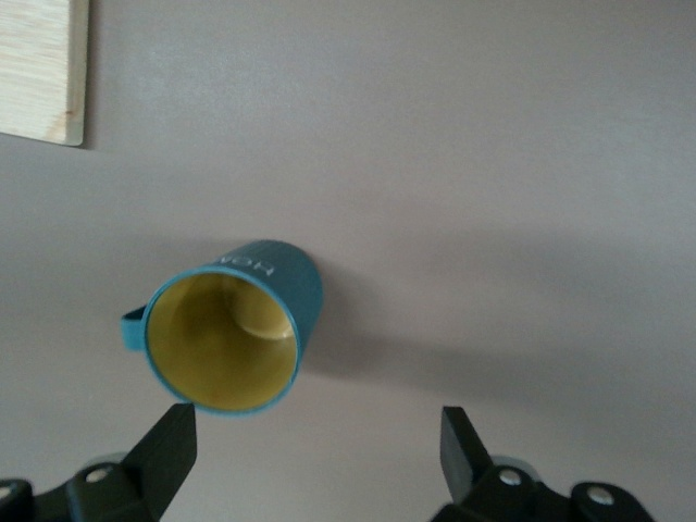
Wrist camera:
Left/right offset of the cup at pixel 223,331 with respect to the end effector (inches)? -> 3.0 inches left, approximately.
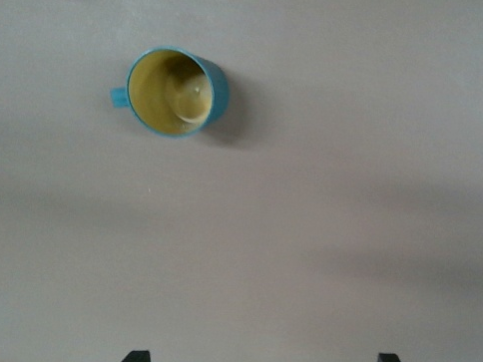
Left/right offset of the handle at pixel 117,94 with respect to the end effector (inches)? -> 6.2 inches left, approximately.
